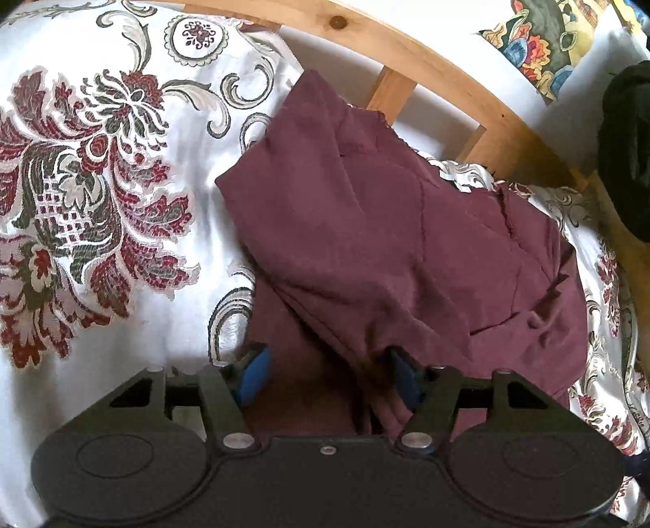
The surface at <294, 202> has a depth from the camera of eight inches.
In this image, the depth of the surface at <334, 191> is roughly eight inches.
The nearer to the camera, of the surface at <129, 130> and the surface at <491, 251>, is the surface at <129, 130>.
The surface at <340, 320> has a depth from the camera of six inches.
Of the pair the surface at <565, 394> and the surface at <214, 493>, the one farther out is the surface at <565, 394>.
